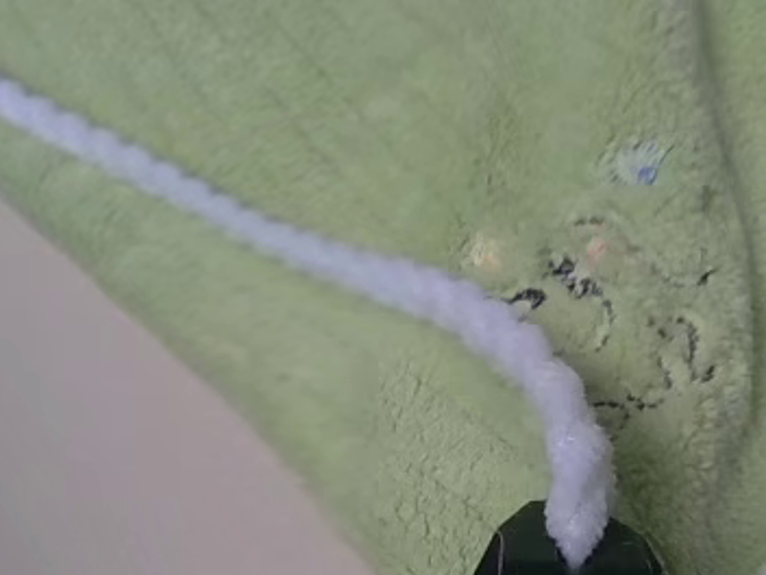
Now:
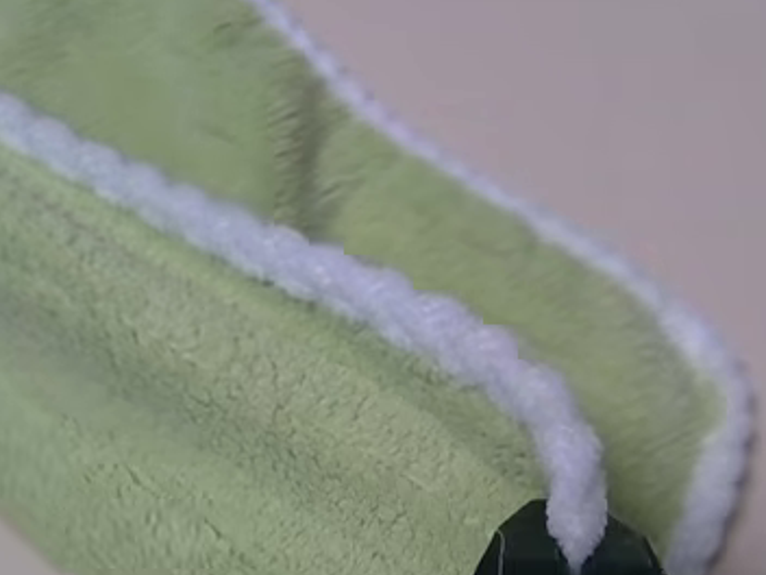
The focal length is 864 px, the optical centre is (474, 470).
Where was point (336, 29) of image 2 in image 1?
out of view
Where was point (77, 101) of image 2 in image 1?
out of view
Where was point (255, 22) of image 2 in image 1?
out of view
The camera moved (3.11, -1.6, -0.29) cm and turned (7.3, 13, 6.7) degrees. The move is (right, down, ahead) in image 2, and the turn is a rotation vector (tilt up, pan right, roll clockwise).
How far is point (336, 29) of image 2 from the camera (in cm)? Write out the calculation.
Match in image 1: out of view, so can't triangulate
Depth ≈ 24.4 cm
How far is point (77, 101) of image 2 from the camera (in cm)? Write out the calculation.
Match in image 1: out of view, so can't triangulate
Depth ≈ 19.1 cm
